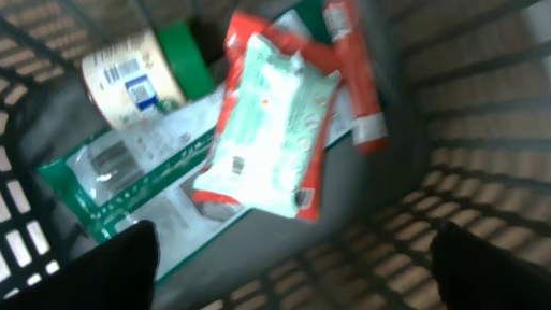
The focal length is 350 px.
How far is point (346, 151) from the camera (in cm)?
35.0
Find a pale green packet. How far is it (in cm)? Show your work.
Pixel: (264, 148)
Opposite edges: (244, 203), (299, 55)
Apparent span = √((299 - 244)² + (203 - 55)²) = 158 px
Real span ≈ 12.9 cm
Depth = focal length · real span / apparent span = 350 · 12.9 / 158 = 28.6 cm
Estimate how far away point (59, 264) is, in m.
0.278
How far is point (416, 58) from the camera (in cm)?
34.7
